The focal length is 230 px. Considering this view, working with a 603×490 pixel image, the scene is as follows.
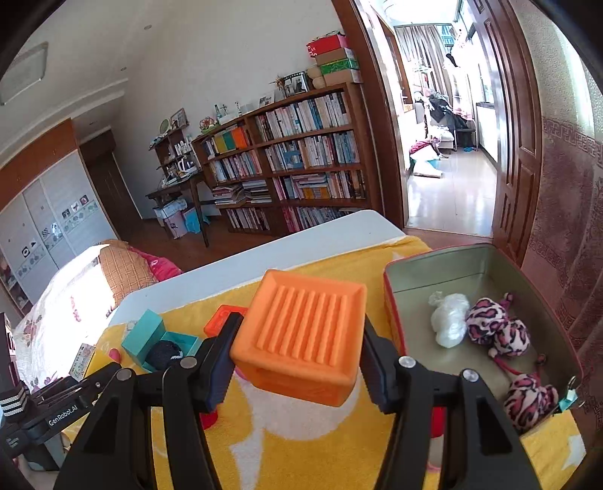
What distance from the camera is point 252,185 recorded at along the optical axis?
6.224 ft

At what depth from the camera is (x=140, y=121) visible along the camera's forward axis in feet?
8.265

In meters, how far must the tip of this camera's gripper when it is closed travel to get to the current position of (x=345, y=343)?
0.046

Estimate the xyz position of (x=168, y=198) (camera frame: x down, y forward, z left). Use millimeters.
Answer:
(-833, 2859, 1822)

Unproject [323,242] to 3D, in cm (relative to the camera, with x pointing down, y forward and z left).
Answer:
(-3.1, 49.4, -5.8)

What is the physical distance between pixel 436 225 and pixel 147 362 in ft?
6.242

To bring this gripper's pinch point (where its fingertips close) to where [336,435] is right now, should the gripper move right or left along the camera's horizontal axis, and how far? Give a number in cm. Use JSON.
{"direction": "right", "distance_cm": 3.8}

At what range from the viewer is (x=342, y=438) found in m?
0.168

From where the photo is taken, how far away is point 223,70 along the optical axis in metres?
1.448

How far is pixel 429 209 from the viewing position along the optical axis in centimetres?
179.8

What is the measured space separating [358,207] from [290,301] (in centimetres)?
150.0

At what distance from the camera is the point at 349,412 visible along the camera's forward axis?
19.1 centimetres

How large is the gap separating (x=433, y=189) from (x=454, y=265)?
2366 mm

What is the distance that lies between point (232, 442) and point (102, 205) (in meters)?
4.014

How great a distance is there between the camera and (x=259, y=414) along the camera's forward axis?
21.3 centimetres

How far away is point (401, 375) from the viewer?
68 mm

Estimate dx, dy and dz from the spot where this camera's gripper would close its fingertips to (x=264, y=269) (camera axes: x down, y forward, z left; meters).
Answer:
(-0.012, 0.346, 0.067)

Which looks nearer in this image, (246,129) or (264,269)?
(264,269)

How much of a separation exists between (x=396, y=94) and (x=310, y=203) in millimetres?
1848

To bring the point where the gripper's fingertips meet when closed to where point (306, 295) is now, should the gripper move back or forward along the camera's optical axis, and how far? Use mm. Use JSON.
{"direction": "back", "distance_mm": 22}

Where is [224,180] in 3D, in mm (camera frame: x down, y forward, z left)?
(-735, 2061, 690)

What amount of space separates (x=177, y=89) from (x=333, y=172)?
2.085m

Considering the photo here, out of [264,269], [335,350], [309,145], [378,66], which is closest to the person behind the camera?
[335,350]

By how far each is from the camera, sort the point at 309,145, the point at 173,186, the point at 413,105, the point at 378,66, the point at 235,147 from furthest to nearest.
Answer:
the point at 413,105 > the point at 173,186 > the point at 235,147 > the point at 309,145 > the point at 378,66

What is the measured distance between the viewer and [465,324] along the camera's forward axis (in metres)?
0.192

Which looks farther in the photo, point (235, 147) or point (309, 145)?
point (235, 147)
